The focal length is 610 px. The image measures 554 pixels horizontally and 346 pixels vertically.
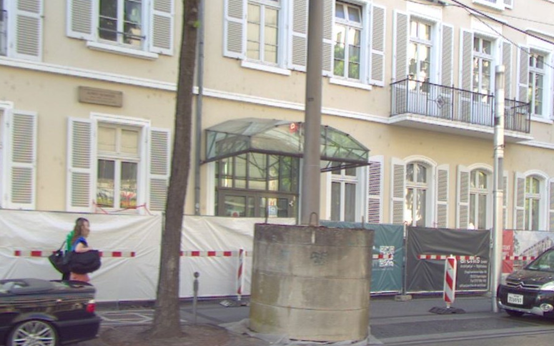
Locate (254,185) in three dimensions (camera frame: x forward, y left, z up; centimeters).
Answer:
(1563, 58, -32)

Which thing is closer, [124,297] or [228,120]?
[124,297]

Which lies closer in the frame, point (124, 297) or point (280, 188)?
point (124, 297)

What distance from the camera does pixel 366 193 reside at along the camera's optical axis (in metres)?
17.2

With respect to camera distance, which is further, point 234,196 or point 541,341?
point 234,196

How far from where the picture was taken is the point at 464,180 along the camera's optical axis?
765 inches

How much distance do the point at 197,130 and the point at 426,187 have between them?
25.1ft

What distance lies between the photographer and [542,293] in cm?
1296

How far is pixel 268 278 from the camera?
33.7ft

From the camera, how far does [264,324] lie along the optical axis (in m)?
10.2

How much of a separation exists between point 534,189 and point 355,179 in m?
7.95

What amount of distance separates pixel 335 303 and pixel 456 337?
2.13 m

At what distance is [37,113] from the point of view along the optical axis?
12856 mm

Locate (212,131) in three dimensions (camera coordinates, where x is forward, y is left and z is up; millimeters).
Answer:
(14937, 1547, 944)

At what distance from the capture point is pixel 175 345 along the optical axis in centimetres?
885

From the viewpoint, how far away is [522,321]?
12733 millimetres

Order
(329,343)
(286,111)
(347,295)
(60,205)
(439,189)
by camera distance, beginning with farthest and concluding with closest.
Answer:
(439,189) > (286,111) > (60,205) > (347,295) > (329,343)

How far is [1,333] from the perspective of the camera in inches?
298

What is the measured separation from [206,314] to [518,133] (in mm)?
12474

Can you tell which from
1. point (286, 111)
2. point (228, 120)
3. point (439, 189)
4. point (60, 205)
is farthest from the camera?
point (439, 189)

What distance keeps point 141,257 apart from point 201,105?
13.0 feet

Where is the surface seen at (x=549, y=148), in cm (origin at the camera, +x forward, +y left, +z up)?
(2182, -947, 78)

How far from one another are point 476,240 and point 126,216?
1073cm
